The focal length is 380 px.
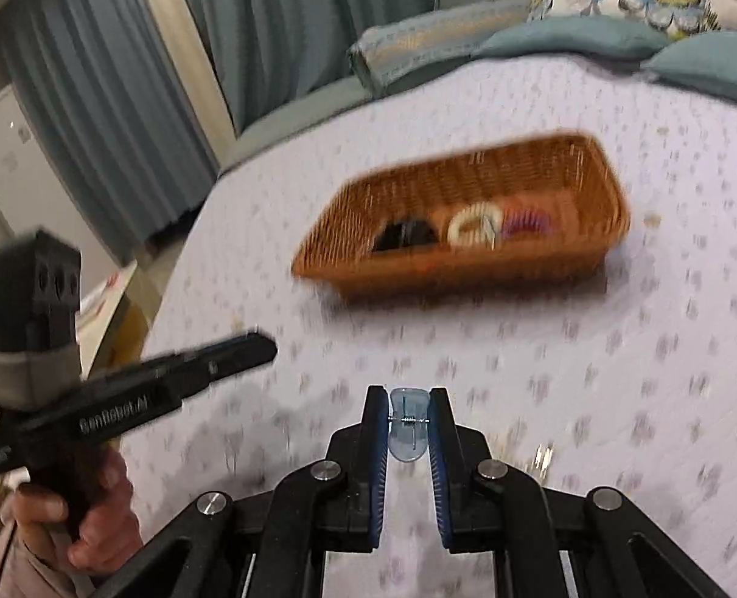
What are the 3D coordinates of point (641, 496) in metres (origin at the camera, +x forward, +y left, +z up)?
(0.131, -0.135, -0.101)

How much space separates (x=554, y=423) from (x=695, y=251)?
199mm

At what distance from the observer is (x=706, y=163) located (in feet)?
0.953

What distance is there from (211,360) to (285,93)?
2.389 meters

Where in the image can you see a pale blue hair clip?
(409, 425)

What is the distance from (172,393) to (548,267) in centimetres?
24.6

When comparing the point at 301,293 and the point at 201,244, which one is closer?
the point at 301,293

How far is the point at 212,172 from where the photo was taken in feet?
7.034

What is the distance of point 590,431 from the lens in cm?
17.4

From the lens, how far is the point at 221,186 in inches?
38.96

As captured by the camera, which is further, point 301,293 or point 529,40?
point 529,40

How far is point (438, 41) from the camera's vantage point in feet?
3.342

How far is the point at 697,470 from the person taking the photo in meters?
0.122

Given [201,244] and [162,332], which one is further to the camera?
[201,244]

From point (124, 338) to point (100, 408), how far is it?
3.218 feet

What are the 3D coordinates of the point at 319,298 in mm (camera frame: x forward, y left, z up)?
(380, 50, 0)

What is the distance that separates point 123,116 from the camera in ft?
5.798

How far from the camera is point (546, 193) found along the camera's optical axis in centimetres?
34.5
